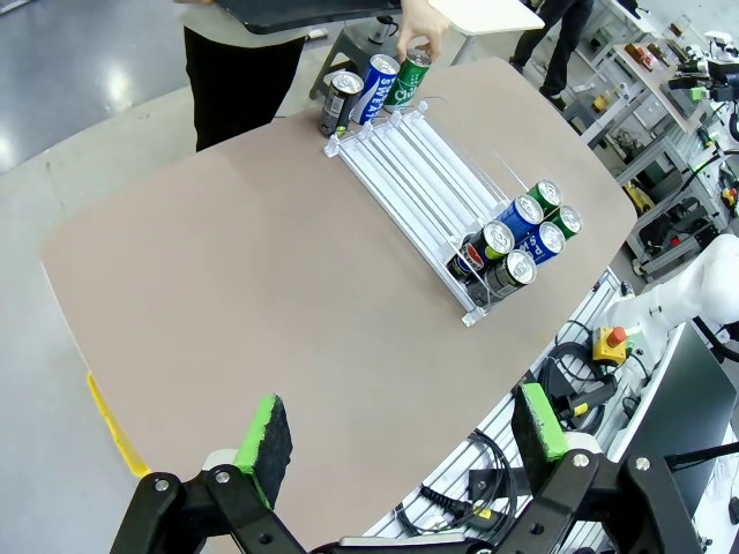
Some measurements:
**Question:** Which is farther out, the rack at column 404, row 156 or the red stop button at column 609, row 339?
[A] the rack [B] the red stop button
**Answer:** [B] the red stop button

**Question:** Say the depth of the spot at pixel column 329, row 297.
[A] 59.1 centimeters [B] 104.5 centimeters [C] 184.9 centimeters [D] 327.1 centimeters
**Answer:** [A] 59.1 centimeters

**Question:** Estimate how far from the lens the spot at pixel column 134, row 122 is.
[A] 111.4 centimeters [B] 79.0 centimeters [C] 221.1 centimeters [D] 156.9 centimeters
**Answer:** [D] 156.9 centimeters

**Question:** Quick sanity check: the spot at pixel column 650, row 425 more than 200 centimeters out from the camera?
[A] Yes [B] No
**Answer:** [B] No

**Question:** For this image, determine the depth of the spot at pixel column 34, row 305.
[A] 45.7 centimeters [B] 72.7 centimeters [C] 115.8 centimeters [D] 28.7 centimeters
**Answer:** [C] 115.8 centimeters

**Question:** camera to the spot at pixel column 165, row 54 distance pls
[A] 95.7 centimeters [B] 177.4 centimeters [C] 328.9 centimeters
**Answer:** [B] 177.4 centimeters

